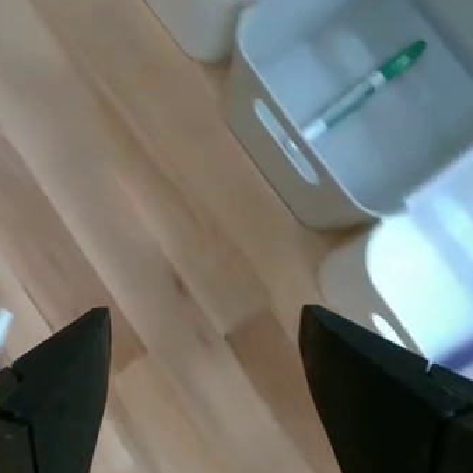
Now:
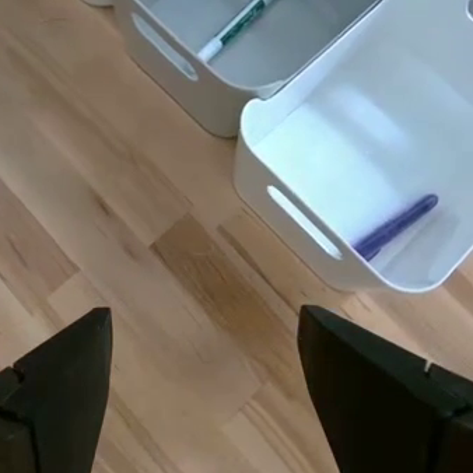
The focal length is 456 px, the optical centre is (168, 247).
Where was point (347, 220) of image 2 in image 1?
[431, 336]
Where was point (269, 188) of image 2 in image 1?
[375, 315]
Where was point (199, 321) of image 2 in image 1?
[265, 423]
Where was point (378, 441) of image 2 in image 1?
on the gripper
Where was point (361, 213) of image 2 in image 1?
[444, 330]
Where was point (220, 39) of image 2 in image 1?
[325, 122]
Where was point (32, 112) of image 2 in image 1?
[116, 169]
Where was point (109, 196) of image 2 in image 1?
[188, 276]
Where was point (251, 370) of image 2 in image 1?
out of view
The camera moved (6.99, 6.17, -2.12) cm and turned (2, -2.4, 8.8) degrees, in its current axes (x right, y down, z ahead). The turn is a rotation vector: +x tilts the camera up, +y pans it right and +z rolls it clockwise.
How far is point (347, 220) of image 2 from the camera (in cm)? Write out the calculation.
Same point in image 1: (431, 336)
Lens distortion: small
Corrected for the turn = (431, 336) rotated by (-2, 2.4, -8.8) degrees = (471, 311)
Shift in x = 471 − 347 = 124 px
Pixels from centre = 471 − 168 = 303 px
Depth = (focal length × move right − pixels from centre × move ahead) / shift = (456 × 6.99 − 303 × (-2.12)) / 124 = (3187.44 − (-642.36)) / 124 = 3829.8 / 124 = 30.9 cm
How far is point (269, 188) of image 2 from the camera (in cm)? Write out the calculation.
Same point in image 1: (375, 315)
Lens distortion: small
Corrected for the turn = (375, 315) rotated by (-2, 2.4, -8.8) degrees = (409, 298)
Shift in x = 409 − 269 = 140 px
Pixels from centre = 409 − 168 = 241 px
Depth = (focal length × move right − pixels from centre × move ahead) / shift = (456 × 6.99 − 241 × (-2.12)) / 140 = (3187.44 − (-510.92)) / 140 = 3698.36 / 140 = 26.4 cm
